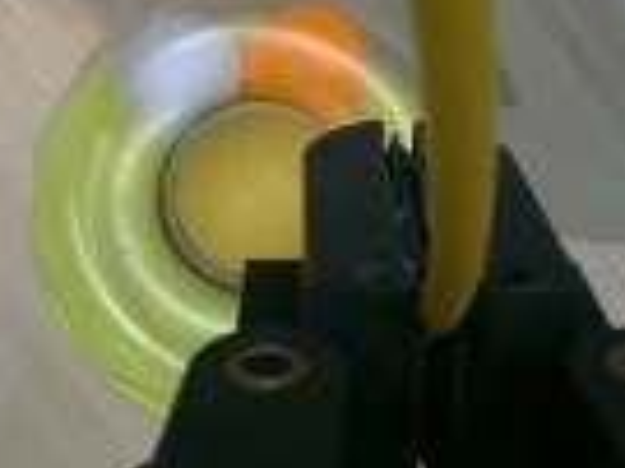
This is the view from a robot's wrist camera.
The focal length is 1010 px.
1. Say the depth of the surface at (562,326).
about 0.082 metres
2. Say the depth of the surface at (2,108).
about 0.376 metres
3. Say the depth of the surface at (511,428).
about 0.083 metres
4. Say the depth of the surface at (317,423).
about 0.070 metres
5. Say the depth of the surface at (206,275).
about 0.174 metres
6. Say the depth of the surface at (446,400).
about 0.085 metres
